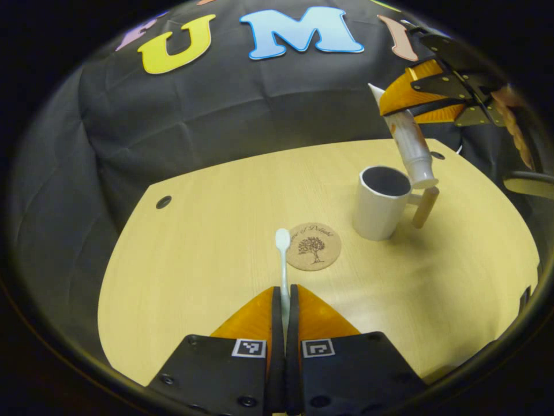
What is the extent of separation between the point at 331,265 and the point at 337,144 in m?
0.479

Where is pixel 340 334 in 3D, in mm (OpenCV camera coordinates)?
(33, 75, 71)

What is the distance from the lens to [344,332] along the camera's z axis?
7.2cm

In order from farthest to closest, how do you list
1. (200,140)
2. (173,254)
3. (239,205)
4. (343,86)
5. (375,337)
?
(200,140) > (343,86) > (239,205) > (173,254) > (375,337)

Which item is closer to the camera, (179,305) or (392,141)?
(179,305)

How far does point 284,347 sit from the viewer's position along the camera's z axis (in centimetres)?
6.6

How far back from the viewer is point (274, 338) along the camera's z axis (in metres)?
0.072

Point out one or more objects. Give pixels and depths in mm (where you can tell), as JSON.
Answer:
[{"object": "round cork coaster", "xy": [313, 247], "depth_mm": 279}, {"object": "light wooden desktop", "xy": [216, 242], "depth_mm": 319}, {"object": "white cup", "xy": [381, 202], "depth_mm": 217}, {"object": "white toothpaste tube", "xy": [410, 147]}, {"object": "white toothbrush", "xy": [283, 259]}]

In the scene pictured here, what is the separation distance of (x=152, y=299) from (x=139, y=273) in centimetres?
8.4

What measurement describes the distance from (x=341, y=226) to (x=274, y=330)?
25.5cm

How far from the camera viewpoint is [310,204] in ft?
1.174

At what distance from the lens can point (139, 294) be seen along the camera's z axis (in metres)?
0.242

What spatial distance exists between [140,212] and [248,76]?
0.623 meters

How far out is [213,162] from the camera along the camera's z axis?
2.366ft

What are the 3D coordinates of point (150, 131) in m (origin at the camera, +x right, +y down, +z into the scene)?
(-0.539, -0.373, 0.584)

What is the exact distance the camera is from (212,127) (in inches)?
24.47

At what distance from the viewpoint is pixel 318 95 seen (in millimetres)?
558

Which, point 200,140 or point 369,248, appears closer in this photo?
point 369,248
